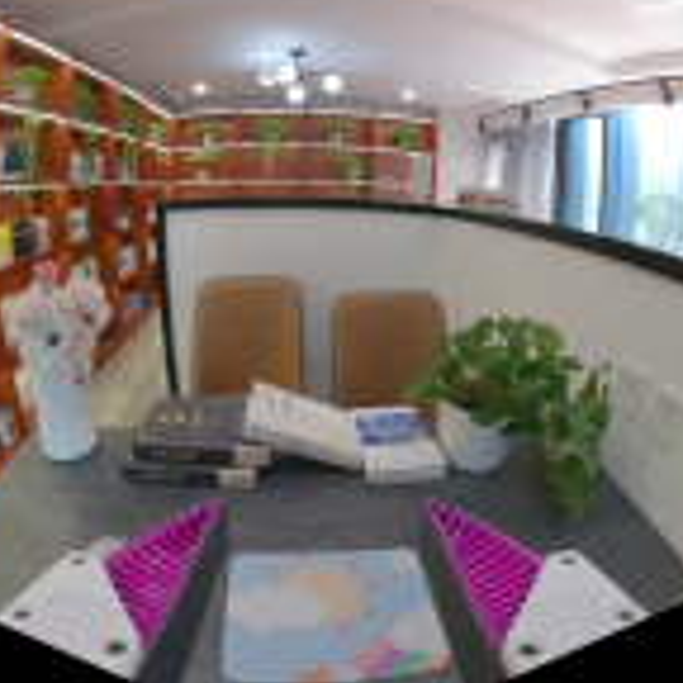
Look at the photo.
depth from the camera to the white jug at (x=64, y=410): 62.8 centimeters.
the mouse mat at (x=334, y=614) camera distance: 41.9 centimeters.
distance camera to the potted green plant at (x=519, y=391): 56.0 centimeters.
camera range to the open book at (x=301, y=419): 71.2 centimeters.
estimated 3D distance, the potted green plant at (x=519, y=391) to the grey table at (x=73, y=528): 70.0 centimeters.
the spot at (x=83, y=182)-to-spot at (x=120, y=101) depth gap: 42.6 centimeters.
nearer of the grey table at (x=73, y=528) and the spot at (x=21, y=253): The grey table at (x=73, y=528).
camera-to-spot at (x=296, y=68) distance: 225.2 centimeters.
